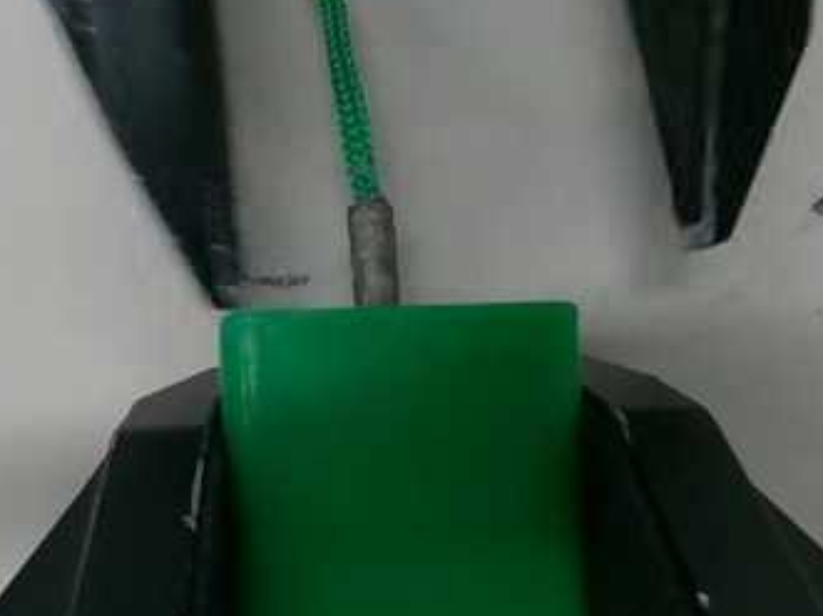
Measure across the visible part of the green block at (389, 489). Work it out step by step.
True size ≈ 2.7 cm
Edges: (235, 494), (575, 485)
Size in the image = √((575 - 235)² + (494 - 485)²) = 340 px
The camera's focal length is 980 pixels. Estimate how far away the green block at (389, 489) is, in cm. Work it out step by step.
Distance from the camera = focal length · true size / size in the image = 980 · 2.7 / 340 = 7.8 cm
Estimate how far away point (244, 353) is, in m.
0.08
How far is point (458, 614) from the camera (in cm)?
7.5
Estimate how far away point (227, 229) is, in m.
0.09
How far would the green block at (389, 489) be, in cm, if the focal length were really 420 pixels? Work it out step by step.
Distance from the camera = focal length · true size / size in the image = 420 · 2.7 / 340 = 3.3 cm
